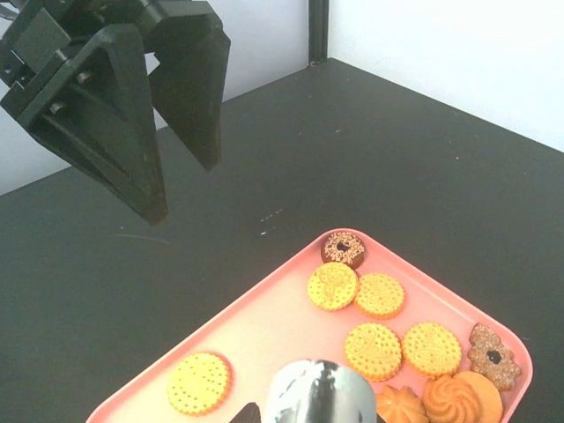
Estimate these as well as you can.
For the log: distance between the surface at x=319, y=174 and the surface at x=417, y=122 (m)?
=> 0.205
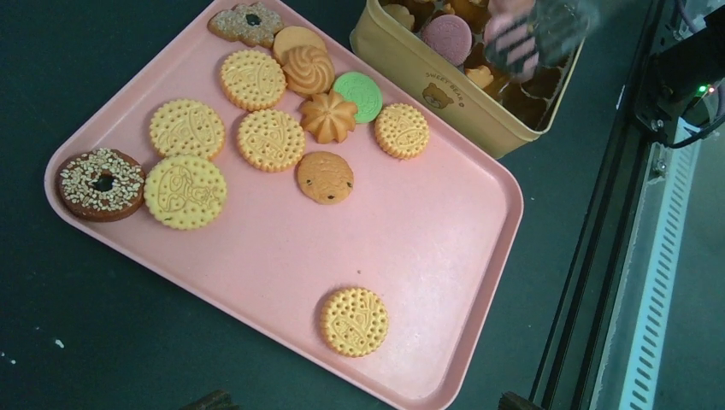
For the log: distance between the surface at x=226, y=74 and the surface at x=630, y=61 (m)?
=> 0.500
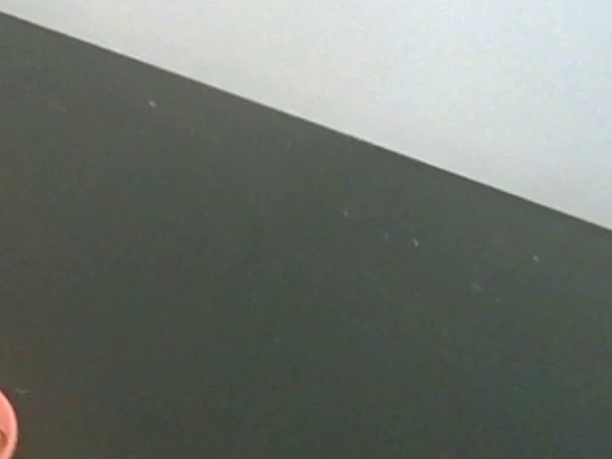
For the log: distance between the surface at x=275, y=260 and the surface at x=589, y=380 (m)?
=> 0.187
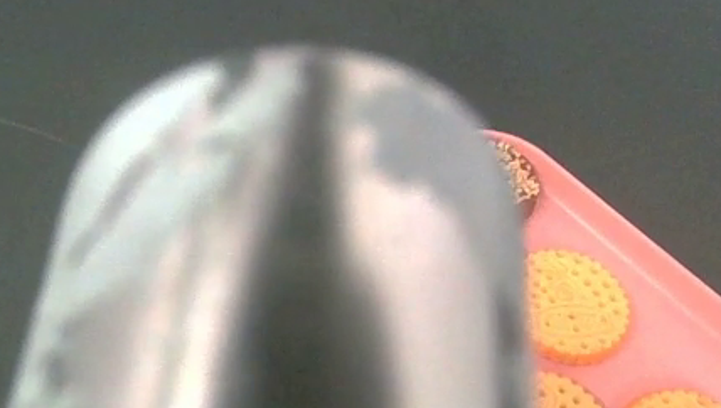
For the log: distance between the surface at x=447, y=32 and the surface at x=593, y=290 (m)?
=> 0.159
